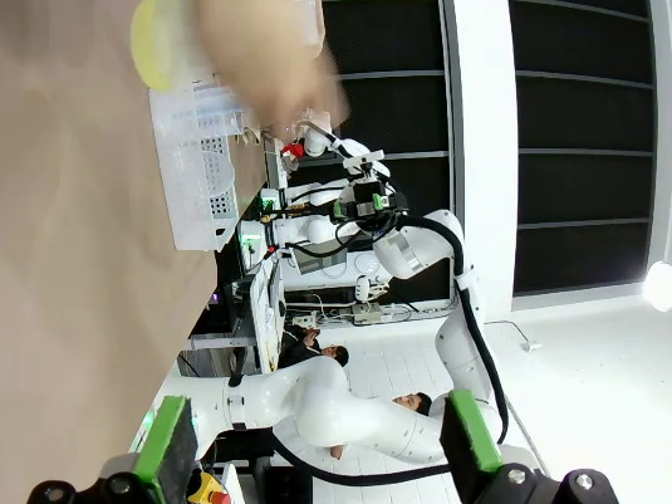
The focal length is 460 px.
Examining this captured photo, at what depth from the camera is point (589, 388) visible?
3.510 m

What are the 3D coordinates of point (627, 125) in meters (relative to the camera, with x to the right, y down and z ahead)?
(3.413, -1.526, 4.429)

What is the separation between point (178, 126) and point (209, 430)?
572 mm

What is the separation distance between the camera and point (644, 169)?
15.156ft

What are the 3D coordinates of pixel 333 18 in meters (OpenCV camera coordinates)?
(-0.010, -2.377, 4.210)

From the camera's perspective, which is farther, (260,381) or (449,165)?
(449,165)

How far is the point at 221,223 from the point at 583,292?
206.52 inches

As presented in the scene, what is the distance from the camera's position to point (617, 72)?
4.227m

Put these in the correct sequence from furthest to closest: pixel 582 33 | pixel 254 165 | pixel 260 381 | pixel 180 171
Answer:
pixel 582 33 > pixel 254 165 > pixel 260 381 > pixel 180 171

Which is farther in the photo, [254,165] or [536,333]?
[536,333]

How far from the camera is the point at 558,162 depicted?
450.5 centimetres

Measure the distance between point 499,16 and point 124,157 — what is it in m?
4.450

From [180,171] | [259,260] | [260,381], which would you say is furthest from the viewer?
[259,260]

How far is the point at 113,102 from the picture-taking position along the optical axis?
0.504 m

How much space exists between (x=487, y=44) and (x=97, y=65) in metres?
4.353

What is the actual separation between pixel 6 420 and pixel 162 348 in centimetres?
35.5

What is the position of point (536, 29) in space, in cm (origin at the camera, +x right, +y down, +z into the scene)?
(209.9, -233.6, 403.9)

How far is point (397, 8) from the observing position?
4.167 metres

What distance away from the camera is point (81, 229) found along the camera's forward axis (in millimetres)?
413

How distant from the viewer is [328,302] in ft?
16.744

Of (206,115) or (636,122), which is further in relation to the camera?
(636,122)

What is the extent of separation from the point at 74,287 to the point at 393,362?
4.174m

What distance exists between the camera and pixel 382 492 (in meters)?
2.878
